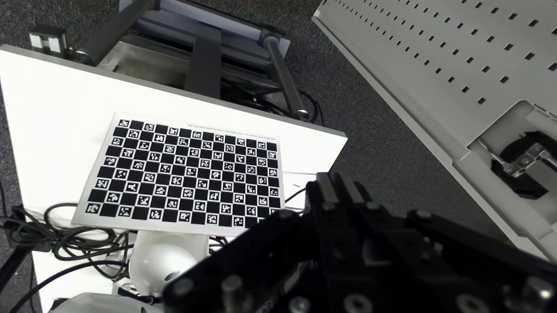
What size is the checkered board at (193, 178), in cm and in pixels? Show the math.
Physical size ~ 29.7 cm
Opposite edges: (93, 167), (282, 188)
Size in pixels = sqrt((282 - 93)**2 + (188 - 167)**2) = 190 px
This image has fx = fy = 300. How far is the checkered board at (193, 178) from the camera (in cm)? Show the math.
Distance = focal length * physical size / size in pixels = 300 * 29.7 / 190 = 46.9 cm
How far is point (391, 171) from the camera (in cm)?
182.5
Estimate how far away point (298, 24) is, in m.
1.201
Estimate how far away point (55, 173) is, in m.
0.580
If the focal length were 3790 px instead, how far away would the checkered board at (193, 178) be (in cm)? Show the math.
Distance = focal length * physical size / size in pixels = 3790 * 29.7 / 190 = 592.4 cm
